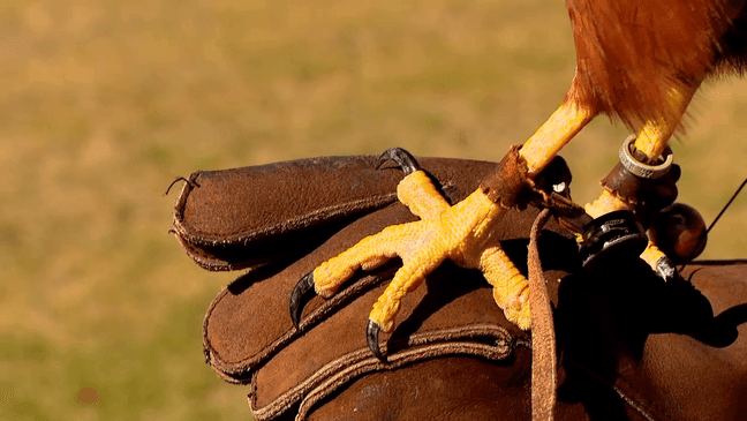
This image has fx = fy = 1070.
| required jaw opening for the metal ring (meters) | 0.016 |
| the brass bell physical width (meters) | 0.018 |
